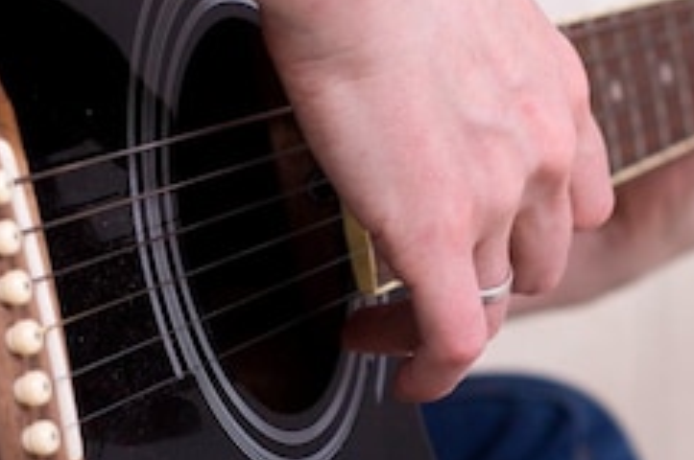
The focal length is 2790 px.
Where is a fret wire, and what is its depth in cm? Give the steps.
Pixel: (689, 73)
Edges: (689, 4), (689, 136)
Size in the image = 136 - 4 = 132 px
Actual size: about 4.7 cm
Distance = focal length * actual size / size in the image = 2790 * 4.7 / 132 = 99.3 cm
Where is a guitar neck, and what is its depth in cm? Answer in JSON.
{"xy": [686, 67], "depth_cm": 98.1}
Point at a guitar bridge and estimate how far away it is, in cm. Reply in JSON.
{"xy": [1, 314], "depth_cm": 68.8}
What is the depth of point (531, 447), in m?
1.06
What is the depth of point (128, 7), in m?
0.75
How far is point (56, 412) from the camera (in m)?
0.70
